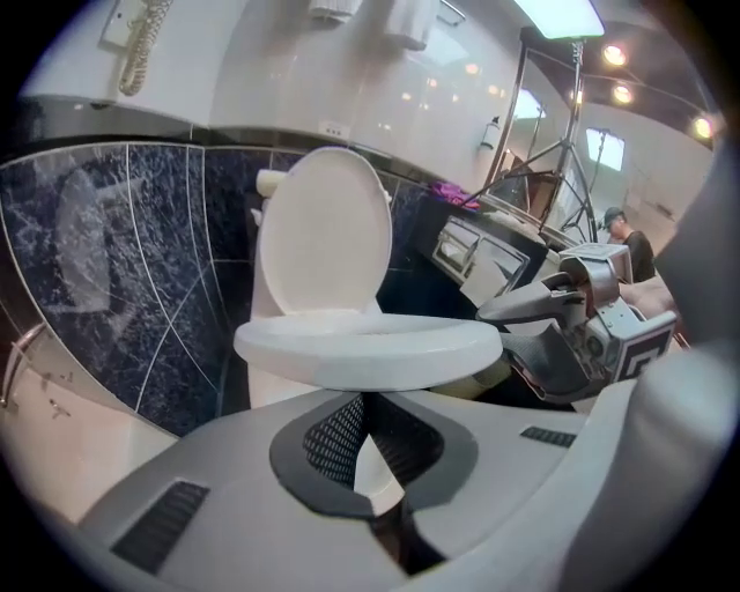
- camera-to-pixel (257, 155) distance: 41.0 centimetres
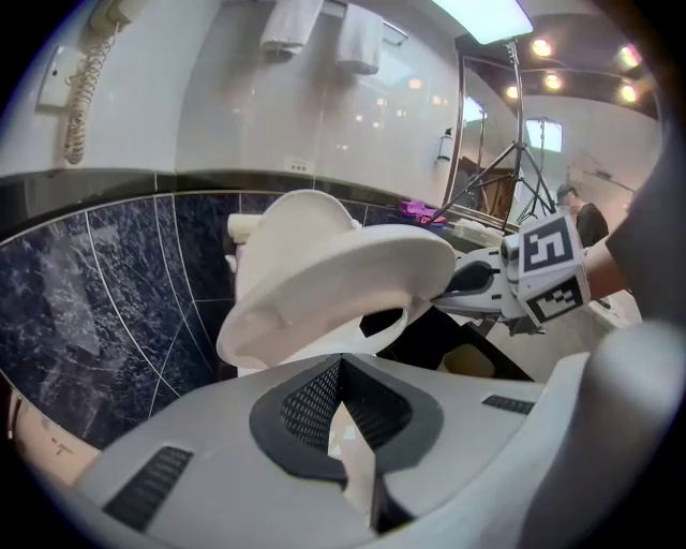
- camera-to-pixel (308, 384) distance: 7.0 centimetres
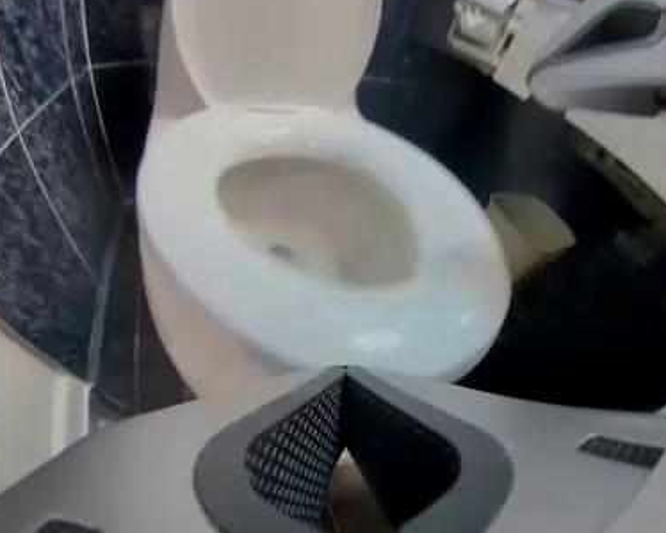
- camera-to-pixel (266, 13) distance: 31.6 centimetres
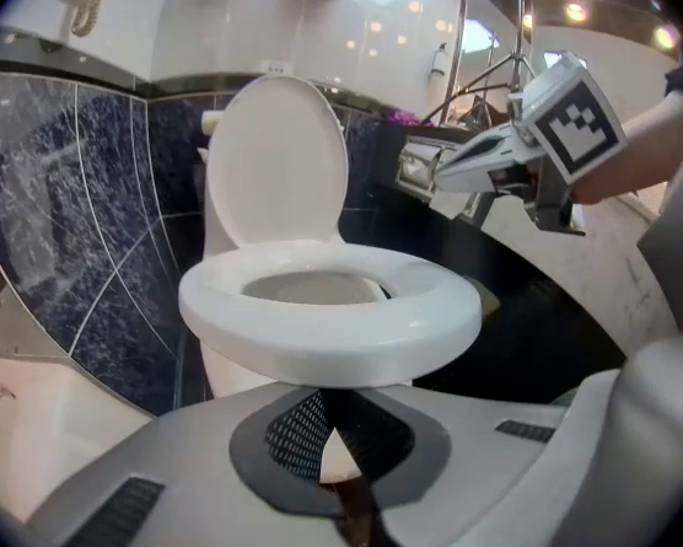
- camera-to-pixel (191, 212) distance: 55.0 centimetres
